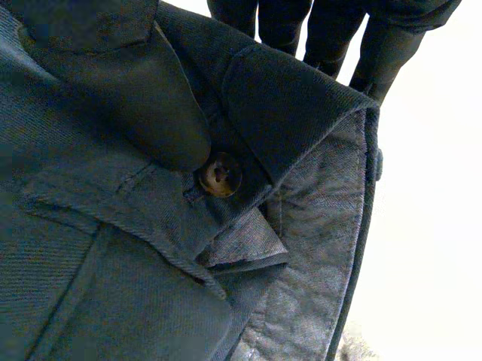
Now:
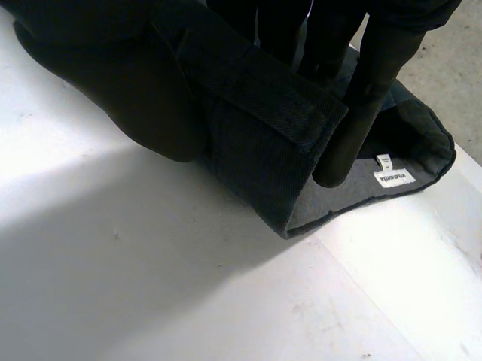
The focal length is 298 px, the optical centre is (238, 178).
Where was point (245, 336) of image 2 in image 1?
out of view
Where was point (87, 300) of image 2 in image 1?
out of view
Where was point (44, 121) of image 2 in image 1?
out of view
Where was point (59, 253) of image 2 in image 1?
out of view
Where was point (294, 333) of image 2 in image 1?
out of view
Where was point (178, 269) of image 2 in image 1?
out of view
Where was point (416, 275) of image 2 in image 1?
out of view
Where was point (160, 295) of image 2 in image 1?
out of view
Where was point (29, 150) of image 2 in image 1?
out of view
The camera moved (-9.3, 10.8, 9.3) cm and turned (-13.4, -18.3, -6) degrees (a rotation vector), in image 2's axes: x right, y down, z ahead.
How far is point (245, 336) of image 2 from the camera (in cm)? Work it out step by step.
Match in image 1: out of view, so can't triangulate
Depth by eye ~ 12.3 cm
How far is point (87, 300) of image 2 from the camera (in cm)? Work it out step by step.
Match in image 1: out of view, so can't triangulate
Depth by eye ~ 10.2 cm
